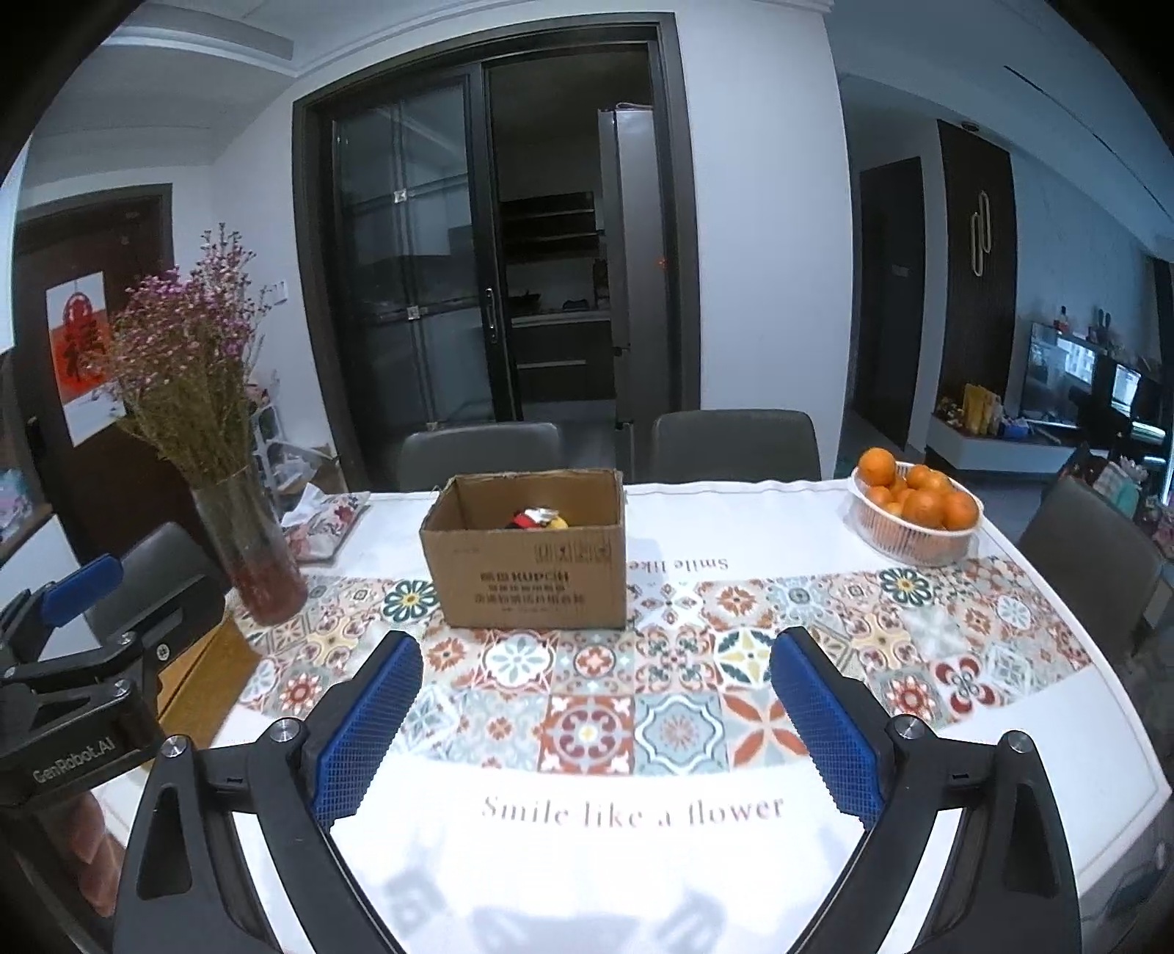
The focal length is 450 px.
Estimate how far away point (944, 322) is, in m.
1.968
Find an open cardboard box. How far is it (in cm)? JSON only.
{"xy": [533, 573], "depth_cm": 50.1}
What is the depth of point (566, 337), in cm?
337.3
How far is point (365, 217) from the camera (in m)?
1.400
